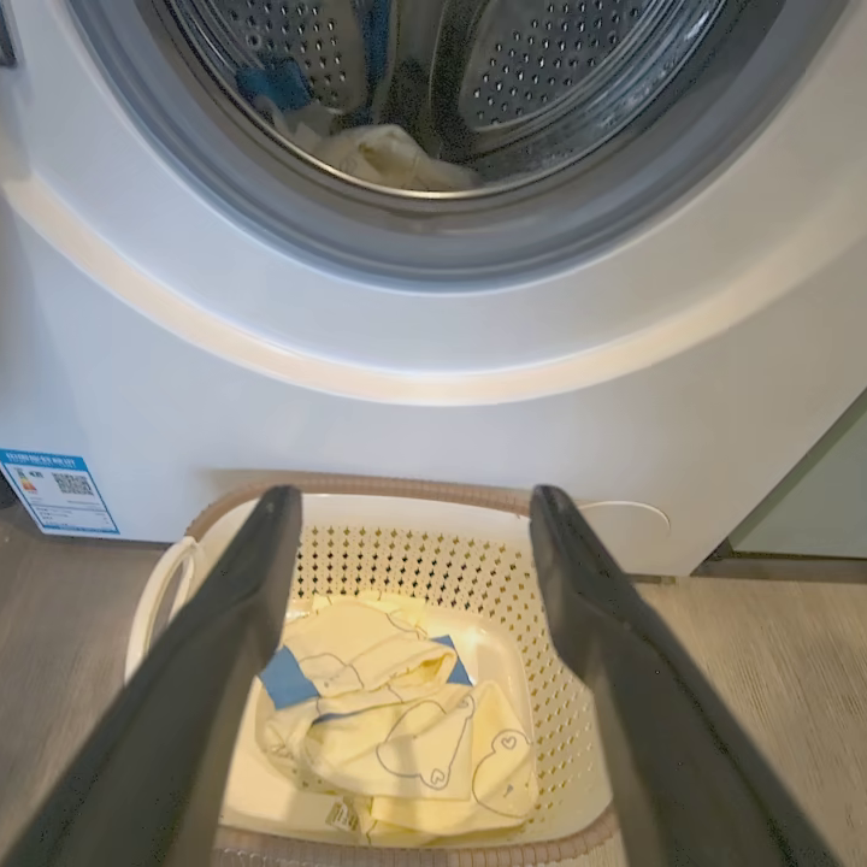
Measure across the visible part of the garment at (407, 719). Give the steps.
True span ≈ 12.6 cm
Endpoints: (334, 791), (462, 668)
Span in the image = √((462 - 334)² + (791 - 668)²) = 178 px
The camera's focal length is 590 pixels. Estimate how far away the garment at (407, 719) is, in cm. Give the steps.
Depth = focal length × true span / span in the image = 590 × 12.6 / 178 = 41.8 cm
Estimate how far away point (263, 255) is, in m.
0.334
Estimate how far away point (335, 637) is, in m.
0.462
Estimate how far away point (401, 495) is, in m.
0.449
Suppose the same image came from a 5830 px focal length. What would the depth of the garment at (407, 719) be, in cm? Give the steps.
Depth = focal length × true span / span in the image = 5830 × 12.6 / 178 = 412.7 cm
